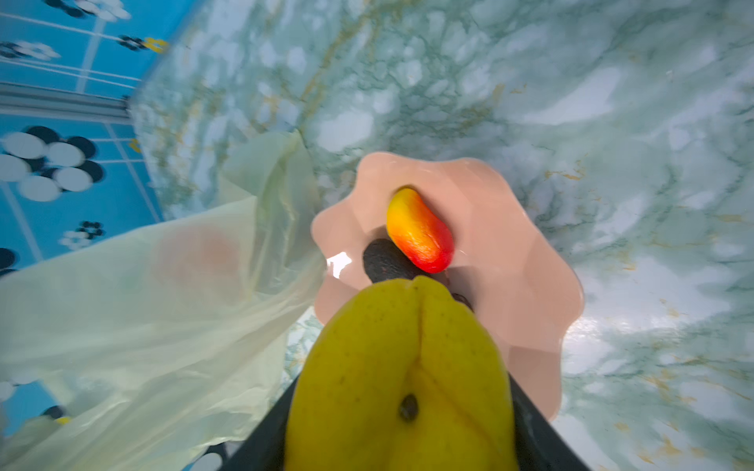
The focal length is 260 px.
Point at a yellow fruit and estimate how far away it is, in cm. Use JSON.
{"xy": [404, 342], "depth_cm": 7.2}
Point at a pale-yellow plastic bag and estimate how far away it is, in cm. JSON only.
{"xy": [150, 332], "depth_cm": 17.6}
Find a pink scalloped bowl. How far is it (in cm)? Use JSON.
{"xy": [519, 285], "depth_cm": 22.7}
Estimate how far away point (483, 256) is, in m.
0.251
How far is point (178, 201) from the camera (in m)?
0.547
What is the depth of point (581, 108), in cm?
20.4
